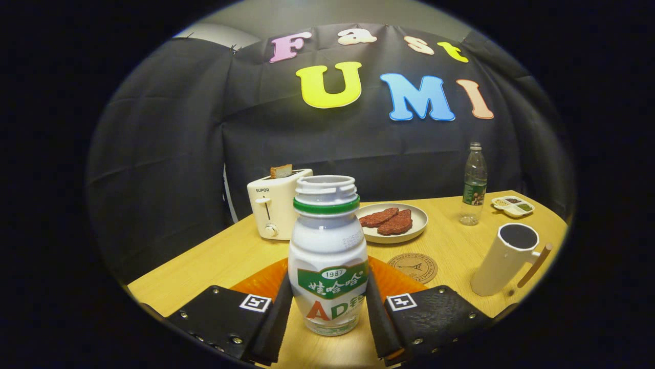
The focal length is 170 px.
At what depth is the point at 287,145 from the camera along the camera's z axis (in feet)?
2.283

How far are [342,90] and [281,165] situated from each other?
47.2 centimetres

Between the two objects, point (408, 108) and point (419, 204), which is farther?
point (408, 108)

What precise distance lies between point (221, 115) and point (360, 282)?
102.1 cm

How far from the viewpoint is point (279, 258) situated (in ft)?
1.011

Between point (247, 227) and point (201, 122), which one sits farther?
point (201, 122)

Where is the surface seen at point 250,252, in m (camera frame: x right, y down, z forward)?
(-0.187, 0.162, 0.329)

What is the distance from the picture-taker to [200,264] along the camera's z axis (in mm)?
259

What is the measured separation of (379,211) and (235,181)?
72.2cm

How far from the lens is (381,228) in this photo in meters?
0.370

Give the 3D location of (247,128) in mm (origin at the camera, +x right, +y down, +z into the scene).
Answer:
(-416, -351, 700)

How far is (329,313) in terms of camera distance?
9.4 cm

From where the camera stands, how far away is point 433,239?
298 mm

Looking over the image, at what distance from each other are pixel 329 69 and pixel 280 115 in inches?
13.84

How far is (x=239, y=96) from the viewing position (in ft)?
2.171

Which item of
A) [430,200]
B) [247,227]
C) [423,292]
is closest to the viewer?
[423,292]

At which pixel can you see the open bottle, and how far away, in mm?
[327, 256], 91 mm

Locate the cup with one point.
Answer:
(504,261)

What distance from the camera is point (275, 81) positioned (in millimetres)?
630
